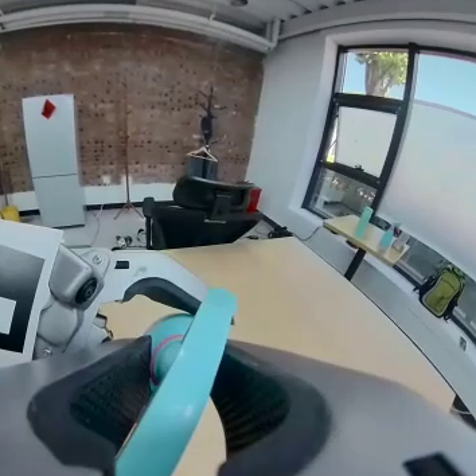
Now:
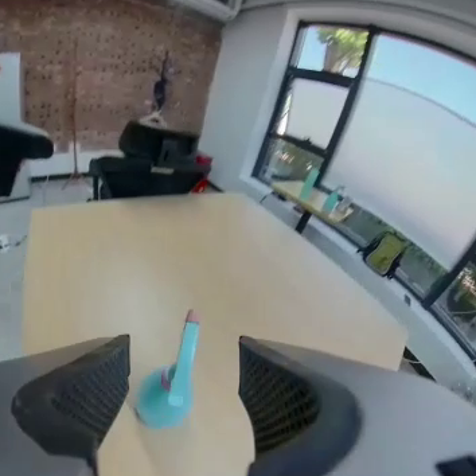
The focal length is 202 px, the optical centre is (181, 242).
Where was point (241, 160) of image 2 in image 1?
[290, 190]
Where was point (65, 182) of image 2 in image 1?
[118, 211]
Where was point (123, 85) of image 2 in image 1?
[171, 121]
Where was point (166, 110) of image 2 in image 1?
[213, 144]
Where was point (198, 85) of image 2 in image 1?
[243, 117]
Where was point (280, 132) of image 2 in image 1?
[329, 160]
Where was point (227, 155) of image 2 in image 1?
[276, 185]
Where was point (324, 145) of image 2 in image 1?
[377, 174]
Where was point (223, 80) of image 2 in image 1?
[268, 110]
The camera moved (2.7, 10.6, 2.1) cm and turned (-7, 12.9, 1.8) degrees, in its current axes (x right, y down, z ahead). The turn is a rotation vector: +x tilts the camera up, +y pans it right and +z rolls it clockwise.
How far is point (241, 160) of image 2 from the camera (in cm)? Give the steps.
In image 1: (290, 190)
Lens distortion: too large to triangulate
Depth ≈ 266.3 cm
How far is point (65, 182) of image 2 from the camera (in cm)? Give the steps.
In image 1: (118, 211)
Lens distortion: too large to triangulate
Depth ≈ 251.5 cm
